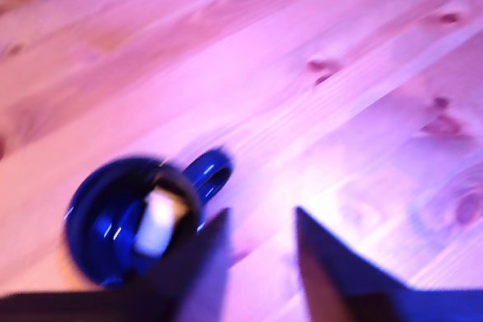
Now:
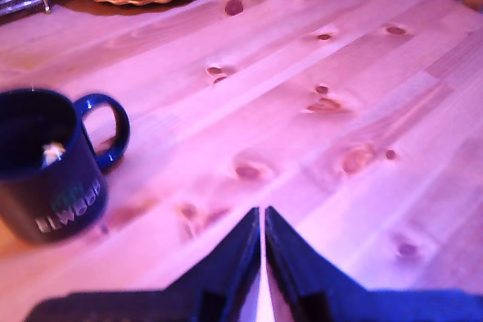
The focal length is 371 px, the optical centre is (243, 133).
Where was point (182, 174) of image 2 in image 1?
[282, 209]
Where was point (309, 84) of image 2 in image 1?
[427, 94]
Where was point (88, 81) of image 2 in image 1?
[176, 75]
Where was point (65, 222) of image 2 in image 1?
hidden
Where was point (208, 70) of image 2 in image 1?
[309, 64]
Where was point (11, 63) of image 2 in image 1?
[88, 42]
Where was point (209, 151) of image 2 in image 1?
[310, 181]
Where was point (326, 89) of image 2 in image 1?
[446, 103]
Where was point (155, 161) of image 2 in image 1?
[253, 190]
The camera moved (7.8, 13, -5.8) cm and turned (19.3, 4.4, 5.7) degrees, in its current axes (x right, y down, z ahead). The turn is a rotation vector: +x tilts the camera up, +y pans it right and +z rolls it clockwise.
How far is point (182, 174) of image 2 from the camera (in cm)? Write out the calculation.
In image 1: (282, 209)
Lens distortion: small
Corrected for the turn = (282, 209) rotated by (-19.3, -4.4, -5.7) degrees = (272, 350)
Shift in y = 350 − 174 = 176 px
Pixels from centre = 350 − 133 = 217 px
Depth = (focal length × move down − pixels from centre × move ahead) / shift = (371 × 13 − 217 × (-5.8)) / 176 = (4823 − (-1258.6)) / 176 = 6081.6 / 176 = 34.6 cm
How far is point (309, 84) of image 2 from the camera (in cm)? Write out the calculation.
In image 1: (427, 94)
Lens distortion: small
Corrected for the turn = (427, 94) rotated by (-19.3, -4.4, -5.7) degrees = (396, 203)
Shift in y = 203 − 84 = 119 px
Pixels from centre = 203 − 133 = 70 px
Depth = (focal length × move down − pixels from centre × move ahead) / shift = (371 × 13 − 70 × (-5.8)) / 119 = (4823 − (-406)) / 119 = 5229 / 119 = 43.9 cm
